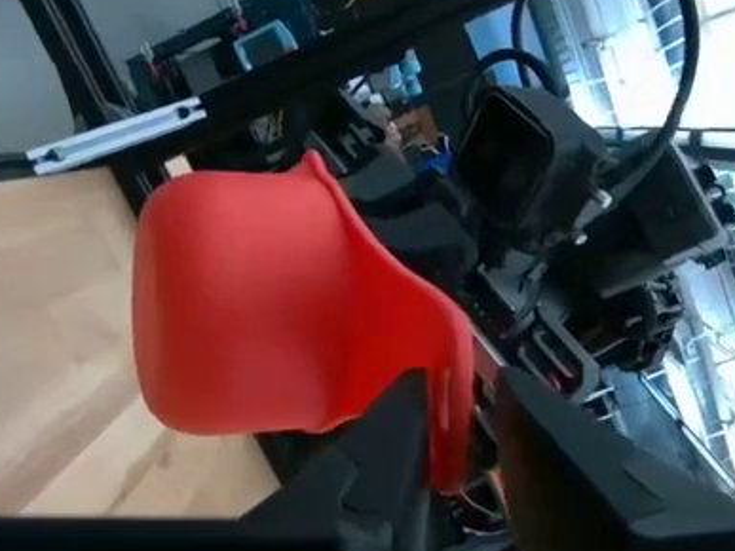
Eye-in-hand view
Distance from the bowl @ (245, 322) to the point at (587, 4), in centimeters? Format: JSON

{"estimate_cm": 474.1}

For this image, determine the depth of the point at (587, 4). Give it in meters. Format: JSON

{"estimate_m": 4.201}

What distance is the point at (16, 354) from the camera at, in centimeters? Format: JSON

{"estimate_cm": 38.9}

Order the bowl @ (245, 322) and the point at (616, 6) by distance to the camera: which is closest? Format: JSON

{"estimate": "bowl @ (245, 322)"}

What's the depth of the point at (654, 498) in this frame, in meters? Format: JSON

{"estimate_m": 0.059}

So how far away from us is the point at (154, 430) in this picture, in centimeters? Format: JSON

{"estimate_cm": 48.7}

